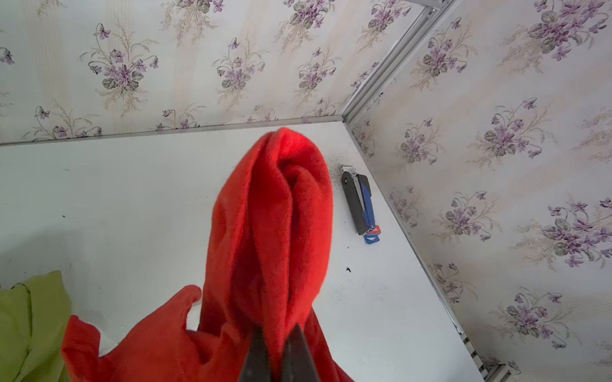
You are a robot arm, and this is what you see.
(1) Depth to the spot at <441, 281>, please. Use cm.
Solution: I'd estimate 88.7 cm.
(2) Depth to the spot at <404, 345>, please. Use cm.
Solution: I'd estimate 68.2 cm.
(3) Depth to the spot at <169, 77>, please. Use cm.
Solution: I'd estimate 56.4 cm.
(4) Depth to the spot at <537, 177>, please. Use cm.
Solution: I'd estimate 67.3 cm.
